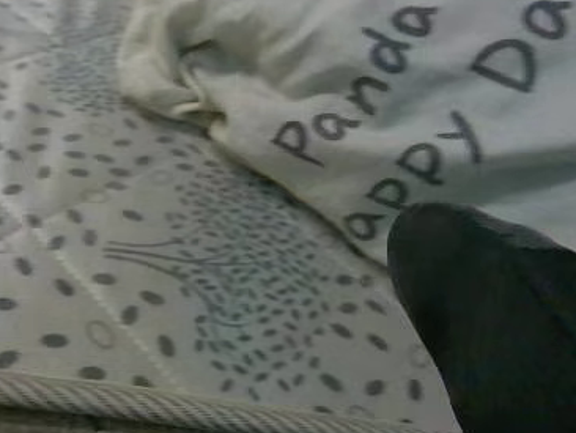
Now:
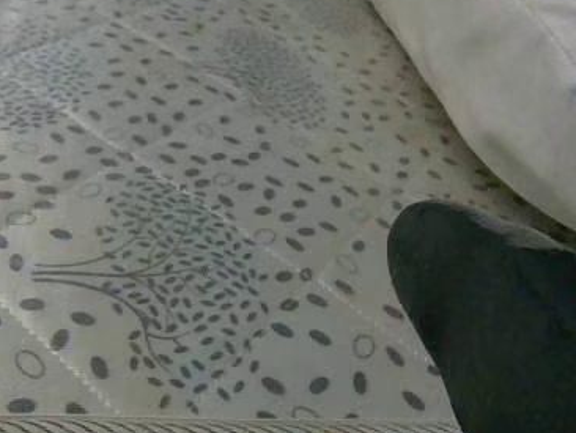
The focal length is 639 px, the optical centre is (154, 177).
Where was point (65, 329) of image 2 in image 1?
[134, 306]
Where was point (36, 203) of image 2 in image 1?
[110, 184]
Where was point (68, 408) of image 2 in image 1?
[135, 381]
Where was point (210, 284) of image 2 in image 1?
[273, 279]
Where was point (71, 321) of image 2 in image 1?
[140, 299]
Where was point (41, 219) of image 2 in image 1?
[114, 199]
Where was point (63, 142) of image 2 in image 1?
[135, 128]
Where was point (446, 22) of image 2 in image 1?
hidden
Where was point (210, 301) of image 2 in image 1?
[273, 295]
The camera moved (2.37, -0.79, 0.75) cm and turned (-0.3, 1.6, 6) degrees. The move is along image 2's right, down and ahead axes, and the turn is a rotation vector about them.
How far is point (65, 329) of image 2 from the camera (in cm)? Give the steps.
In image 1: (134, 306)
Lens distortion: small
Corrected for the turn = (134, 306) rotated by (0.3, -1.6, -6) degrees = (130, 305)
Disparity in x = 130 - 65 = 65 px
Pixels from centre = 130 - 154 = -24 px
Depth = (focal length * move right - pixels from centre * move ahead) / disparity = (639 * 2.37 - (-24) * 0.75) / 65 = (1514.43 - (-18)) / 65 = 1532.43 / 65 = 23.6 cm
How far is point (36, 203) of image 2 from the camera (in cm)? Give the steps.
In image 1: (110, 184)
Lens distortion: small
Corrected for the turn = (110, 184) rotated by (0.3, -1.6, -6) degrees = (93, 186)
Disparity in x = 93 - 36 = 57 px
Pixels from centre = 93 - 154 = -61 px
Depth = (focal length * move right - pixels from centre * move ahead) / disparity = (639 * 2.37 - (-61) * 0.75) / 57 = (1514.43 - (-45.75)) / 57 = 1560.18 / 57 = 27.4 cm
